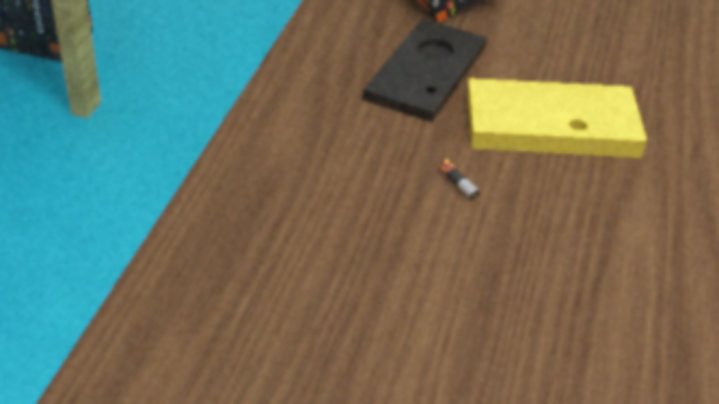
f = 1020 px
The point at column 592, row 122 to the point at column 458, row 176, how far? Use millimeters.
137 mm
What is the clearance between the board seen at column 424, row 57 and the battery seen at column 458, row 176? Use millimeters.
61 mm
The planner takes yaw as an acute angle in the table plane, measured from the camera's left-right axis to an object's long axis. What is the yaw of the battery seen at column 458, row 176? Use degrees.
59°
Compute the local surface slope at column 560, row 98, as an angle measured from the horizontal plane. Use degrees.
0°
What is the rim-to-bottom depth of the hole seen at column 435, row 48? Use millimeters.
8 mm
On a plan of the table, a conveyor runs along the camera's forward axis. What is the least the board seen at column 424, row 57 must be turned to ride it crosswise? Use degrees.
64°
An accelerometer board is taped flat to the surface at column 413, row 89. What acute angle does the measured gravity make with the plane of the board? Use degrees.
90°
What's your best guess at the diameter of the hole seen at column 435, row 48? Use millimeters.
35 mm
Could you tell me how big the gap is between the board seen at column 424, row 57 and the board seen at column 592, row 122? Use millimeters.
12 mm
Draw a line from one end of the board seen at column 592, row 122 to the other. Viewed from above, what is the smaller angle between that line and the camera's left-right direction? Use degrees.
2°
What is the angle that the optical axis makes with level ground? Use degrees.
43°
